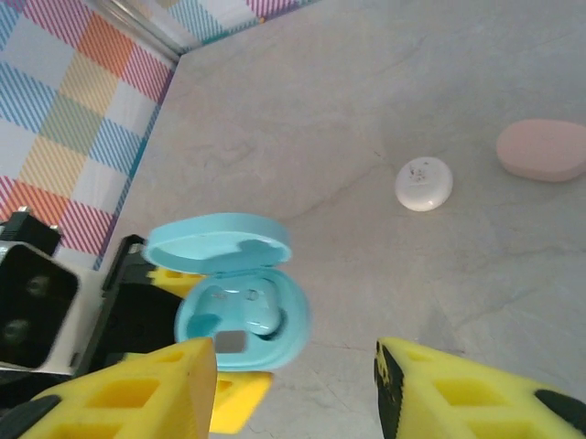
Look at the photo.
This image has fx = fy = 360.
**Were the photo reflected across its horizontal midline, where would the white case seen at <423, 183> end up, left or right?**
Right

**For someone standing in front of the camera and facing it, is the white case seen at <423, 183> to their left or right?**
Left

